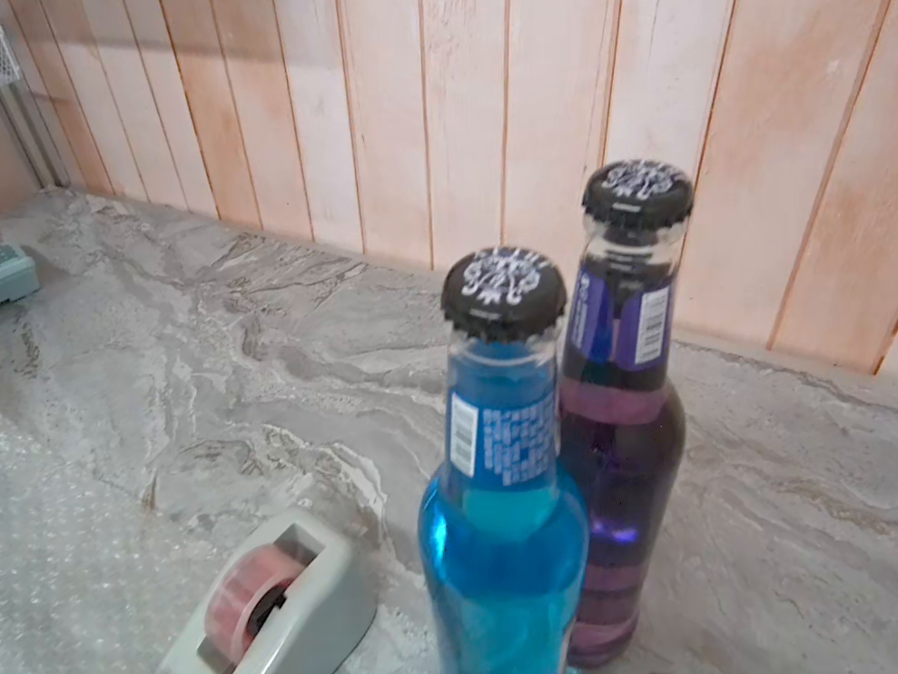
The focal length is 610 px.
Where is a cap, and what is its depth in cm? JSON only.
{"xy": [501, 283], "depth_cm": 13.5}
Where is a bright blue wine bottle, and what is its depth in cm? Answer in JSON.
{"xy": [501, 510], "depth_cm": 16.1}
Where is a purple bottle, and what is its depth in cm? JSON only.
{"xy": [623, 420], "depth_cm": 19.3}
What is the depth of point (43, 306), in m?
0.58
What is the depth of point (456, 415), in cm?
15.0
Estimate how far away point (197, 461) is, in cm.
40.8
